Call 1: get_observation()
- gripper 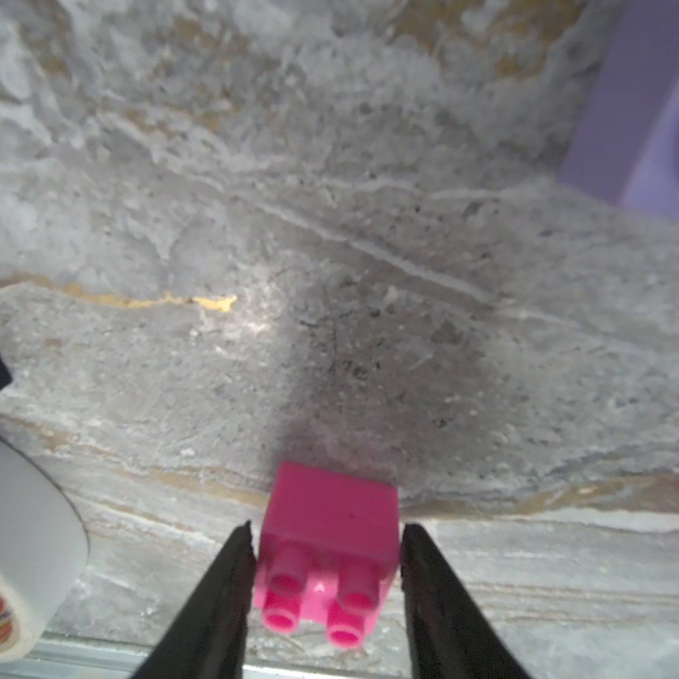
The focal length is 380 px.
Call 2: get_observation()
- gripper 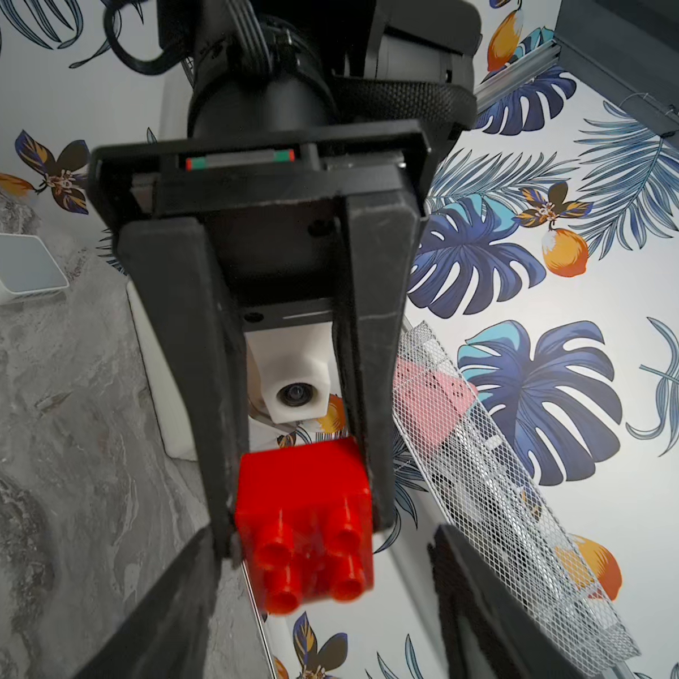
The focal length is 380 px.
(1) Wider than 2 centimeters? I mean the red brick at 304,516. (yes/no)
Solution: Yes
